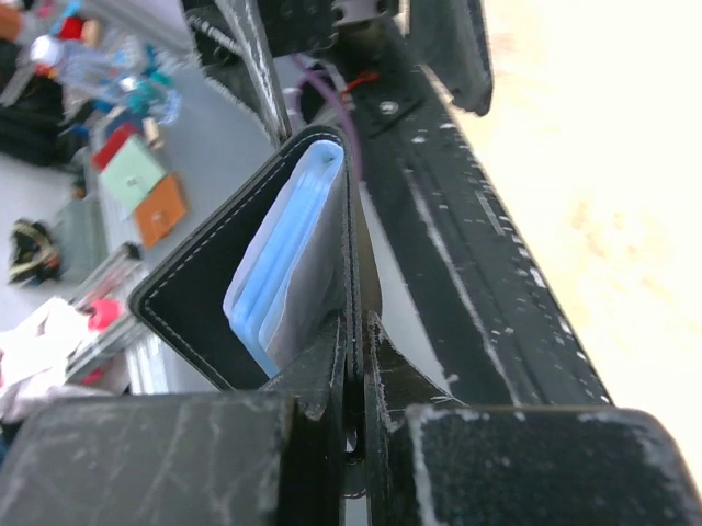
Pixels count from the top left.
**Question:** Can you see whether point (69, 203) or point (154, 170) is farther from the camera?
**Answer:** point (69, 203)

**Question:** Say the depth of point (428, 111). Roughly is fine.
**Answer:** ~17 in

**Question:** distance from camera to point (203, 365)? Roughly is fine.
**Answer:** ~6 in

